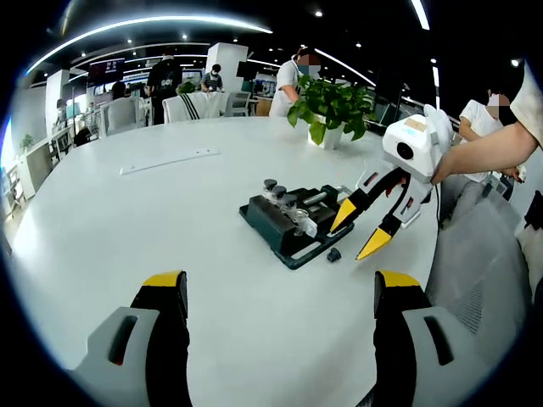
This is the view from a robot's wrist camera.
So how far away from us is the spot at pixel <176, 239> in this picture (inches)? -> The camera is 8.7 in from the spot at pixel <176, 239>.
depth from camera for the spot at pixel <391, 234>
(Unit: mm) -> I'd say 184 mm.
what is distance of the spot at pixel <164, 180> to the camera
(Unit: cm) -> About 34.4 cm from the camera.
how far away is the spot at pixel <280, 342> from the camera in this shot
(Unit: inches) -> Its depth is about 5.2 in.
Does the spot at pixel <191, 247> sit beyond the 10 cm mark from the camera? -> Yes
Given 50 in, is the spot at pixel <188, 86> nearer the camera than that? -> No
